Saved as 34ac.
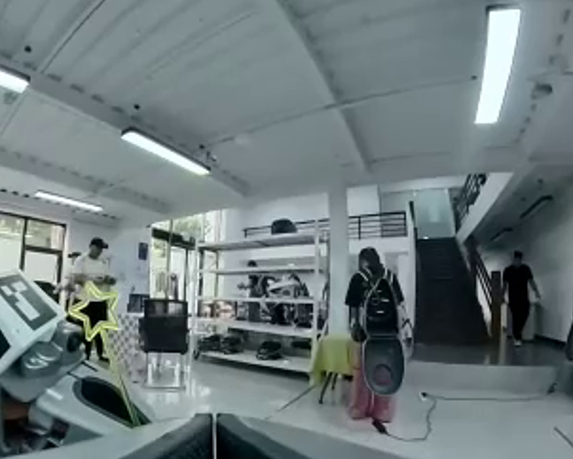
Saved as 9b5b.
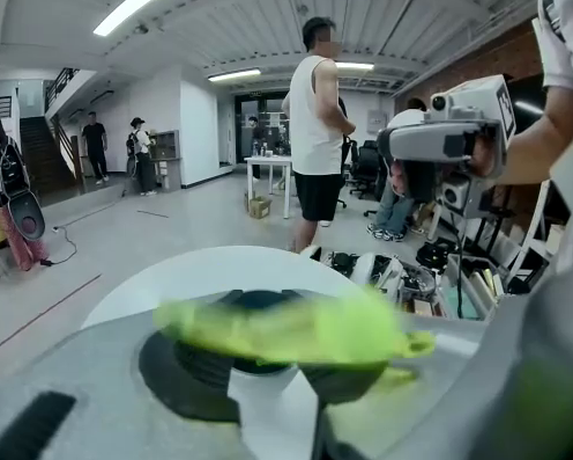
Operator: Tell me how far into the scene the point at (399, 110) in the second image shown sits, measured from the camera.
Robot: around 3.76 m
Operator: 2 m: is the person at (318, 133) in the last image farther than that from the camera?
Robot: no
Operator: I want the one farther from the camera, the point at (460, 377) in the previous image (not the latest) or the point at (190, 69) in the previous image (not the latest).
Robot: the point at (460, 377) in the previous image (not the latest)
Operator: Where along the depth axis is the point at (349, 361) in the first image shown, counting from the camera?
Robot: around 2.53 m
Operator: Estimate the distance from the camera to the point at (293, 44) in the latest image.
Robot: around 2.19 m
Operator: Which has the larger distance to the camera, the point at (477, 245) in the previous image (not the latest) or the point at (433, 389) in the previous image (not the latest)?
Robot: the point at (477, 245) in the previous image (not the latest)
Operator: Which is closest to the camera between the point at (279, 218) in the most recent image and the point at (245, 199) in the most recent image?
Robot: the point at (279, 218) in the most recent image
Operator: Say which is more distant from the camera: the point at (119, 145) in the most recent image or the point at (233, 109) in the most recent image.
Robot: the point at (233, 109) in the most recent image
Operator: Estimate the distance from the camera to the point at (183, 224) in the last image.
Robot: around 1.99 m
